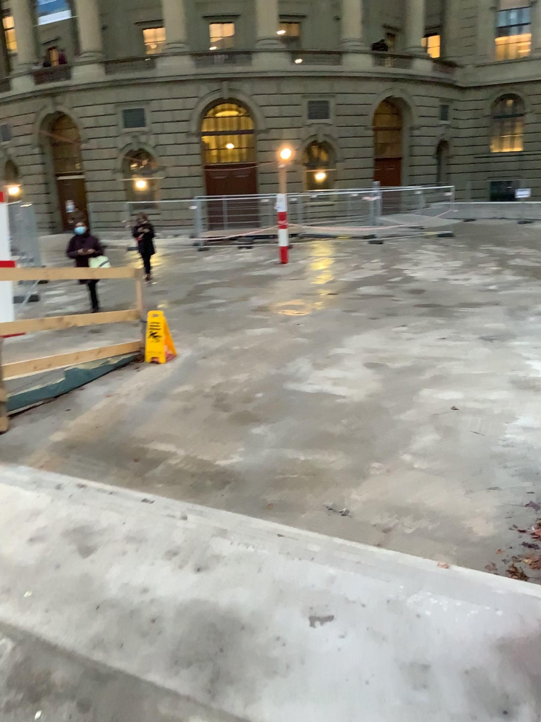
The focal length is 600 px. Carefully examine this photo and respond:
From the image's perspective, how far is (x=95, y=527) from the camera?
2469mm

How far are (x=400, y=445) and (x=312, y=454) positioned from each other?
28.7 inches

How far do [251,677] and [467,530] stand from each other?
2.44 meters

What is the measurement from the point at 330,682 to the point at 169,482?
9.84 ft

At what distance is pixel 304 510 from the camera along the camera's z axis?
4062mm

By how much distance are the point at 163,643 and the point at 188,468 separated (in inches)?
115

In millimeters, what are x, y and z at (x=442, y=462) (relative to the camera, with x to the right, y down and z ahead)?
(1329, 840, 4590)

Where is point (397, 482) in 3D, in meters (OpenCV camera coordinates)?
(0.93, 0.94, 4.35)

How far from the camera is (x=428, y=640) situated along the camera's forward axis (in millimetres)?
1771

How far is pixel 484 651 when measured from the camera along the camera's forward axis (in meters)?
1.72

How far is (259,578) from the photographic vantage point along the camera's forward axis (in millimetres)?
2078

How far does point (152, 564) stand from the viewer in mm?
2217

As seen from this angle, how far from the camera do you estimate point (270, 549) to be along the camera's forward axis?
2.31 m

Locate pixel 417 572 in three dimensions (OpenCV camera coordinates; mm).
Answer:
(557, 827, 2254)

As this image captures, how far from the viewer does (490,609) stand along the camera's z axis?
74.6 inches

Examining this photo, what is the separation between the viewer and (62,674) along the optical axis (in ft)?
5.64

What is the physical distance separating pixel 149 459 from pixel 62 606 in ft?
9.47
